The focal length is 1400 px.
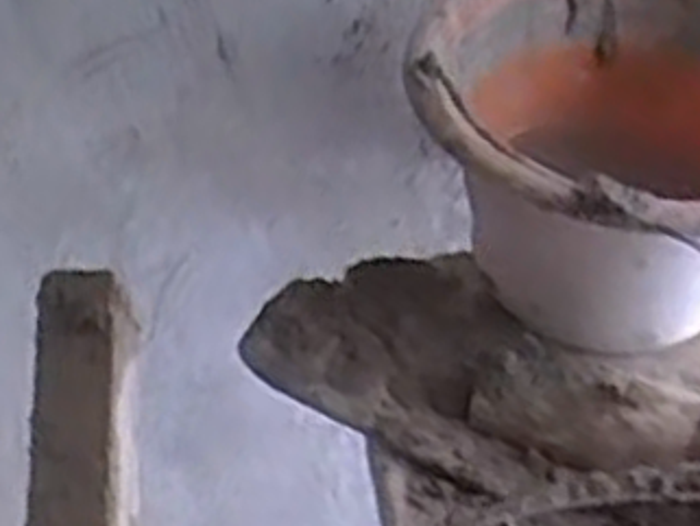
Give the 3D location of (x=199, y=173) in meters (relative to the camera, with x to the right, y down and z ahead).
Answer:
(-0.111, -0.066, 1.029)

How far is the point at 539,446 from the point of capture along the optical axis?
2.584ft

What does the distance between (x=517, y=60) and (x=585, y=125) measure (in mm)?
73

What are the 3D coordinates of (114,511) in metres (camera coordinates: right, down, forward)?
(-0.132, 0.139, 0.793)

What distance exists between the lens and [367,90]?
3.271 feet

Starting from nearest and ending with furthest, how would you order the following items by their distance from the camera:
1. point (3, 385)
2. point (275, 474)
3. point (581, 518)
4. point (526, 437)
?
1. point (581, 518)
2. point (526, 437)
3. point (3, 385)
4. point (275, 474)

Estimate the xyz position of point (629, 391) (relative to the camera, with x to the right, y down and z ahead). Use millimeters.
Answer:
(147, 67, 759)

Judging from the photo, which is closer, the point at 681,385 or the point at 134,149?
the point at 681,385

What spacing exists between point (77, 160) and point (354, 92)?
8.08 inches

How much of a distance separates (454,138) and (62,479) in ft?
0.98

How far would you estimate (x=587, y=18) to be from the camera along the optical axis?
2.970ft

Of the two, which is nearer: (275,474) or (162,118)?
(162,118)

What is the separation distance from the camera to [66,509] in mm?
793

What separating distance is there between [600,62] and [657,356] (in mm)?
190

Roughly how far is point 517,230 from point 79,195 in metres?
0.35

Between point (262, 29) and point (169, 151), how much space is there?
0.419ft

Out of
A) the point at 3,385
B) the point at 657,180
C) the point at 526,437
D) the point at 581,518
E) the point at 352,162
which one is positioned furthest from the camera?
the point at 3,385

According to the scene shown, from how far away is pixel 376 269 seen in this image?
0.90 metres

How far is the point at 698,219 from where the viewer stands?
0.71 m

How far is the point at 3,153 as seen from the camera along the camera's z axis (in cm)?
98.4

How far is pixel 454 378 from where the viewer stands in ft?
2.73

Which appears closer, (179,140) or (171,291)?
(179,140)

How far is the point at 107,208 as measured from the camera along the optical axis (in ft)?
3.40
